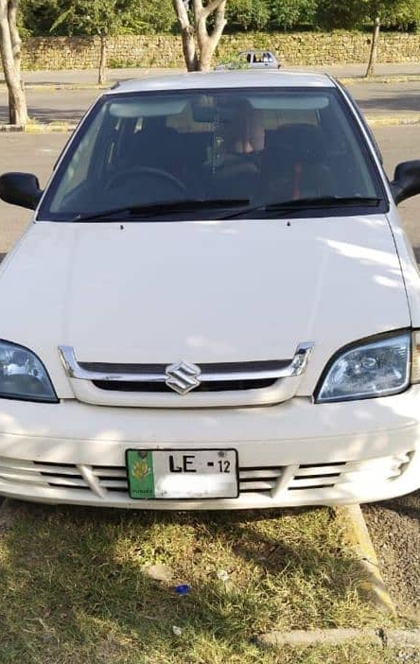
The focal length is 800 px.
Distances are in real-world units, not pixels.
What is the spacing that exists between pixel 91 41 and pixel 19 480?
142 feet

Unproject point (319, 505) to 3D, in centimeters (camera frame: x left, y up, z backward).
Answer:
(-39, -63, -291)

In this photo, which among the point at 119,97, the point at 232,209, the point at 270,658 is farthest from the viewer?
the point at 119,97

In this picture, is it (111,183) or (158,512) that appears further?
(111,183)

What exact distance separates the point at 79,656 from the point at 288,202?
220 centimetres

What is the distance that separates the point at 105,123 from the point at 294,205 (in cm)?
129

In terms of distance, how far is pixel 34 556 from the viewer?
9.83 feet

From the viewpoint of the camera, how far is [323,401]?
274 cm

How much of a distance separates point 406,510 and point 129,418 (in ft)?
4.60

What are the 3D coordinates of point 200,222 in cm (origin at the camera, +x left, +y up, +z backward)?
(4, 49, -363)

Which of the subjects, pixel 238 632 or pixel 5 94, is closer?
pixel 238 632

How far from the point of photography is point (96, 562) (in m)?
2.96

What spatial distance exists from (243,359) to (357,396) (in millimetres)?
415

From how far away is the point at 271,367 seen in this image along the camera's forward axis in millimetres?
2728

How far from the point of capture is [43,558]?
2.99m

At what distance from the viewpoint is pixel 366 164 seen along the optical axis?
3.95 m

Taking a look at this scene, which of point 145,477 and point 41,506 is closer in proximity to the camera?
point 145,477

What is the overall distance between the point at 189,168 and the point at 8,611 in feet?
7.43

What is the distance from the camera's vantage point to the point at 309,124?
4211mm

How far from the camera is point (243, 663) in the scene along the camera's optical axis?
2.42m

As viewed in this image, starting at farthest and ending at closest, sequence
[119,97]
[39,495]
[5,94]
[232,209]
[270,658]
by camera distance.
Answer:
[5,94]
[119,97]
[232,209]
[39,495]
[270,658]

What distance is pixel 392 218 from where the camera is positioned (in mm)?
3663

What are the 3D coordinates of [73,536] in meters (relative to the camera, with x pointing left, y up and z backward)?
(0.53, -0.79, -3.11)
